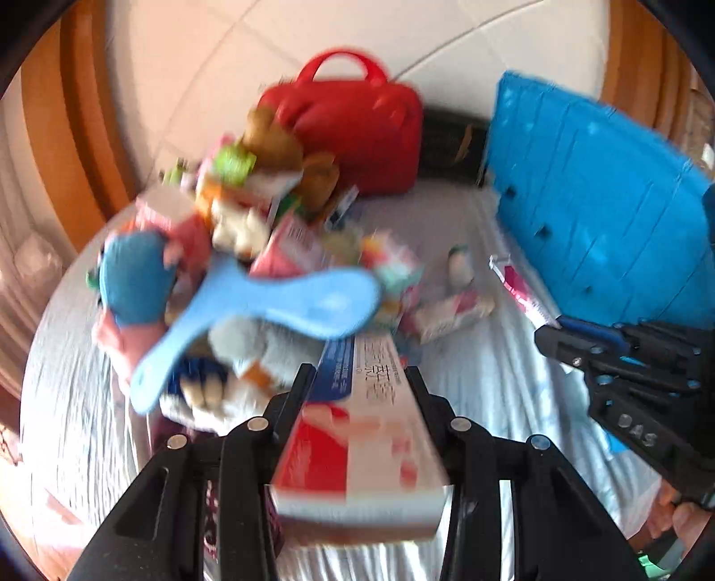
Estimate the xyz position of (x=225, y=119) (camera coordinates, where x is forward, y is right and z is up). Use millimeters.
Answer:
(563, -356, 485)

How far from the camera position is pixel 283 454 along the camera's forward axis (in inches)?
2.54

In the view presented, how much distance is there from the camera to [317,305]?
196 mm

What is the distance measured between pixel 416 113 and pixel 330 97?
0.14 m

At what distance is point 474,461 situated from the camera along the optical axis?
5.8cm

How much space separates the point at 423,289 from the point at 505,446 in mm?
294

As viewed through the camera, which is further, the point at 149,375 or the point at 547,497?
the point at 149,375

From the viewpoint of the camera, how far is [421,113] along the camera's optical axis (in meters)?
0.38

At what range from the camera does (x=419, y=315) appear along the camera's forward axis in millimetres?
317

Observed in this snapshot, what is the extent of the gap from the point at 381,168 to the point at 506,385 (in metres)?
0.39

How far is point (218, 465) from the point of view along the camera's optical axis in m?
0.06

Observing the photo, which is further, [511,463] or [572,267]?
[572,267]

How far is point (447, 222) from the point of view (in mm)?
458

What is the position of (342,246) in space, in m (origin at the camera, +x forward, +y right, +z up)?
(0.314, -0.017, 0.061)

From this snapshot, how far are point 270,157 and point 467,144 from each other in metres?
0.43

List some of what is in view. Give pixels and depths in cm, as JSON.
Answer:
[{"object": "red bag", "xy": [358, 121], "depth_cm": 37.3}, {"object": "long red-and-white box", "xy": [362, 443], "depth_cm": 7.0}]

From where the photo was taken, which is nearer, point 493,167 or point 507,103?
point 507,103

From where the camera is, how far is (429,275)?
1.219ft
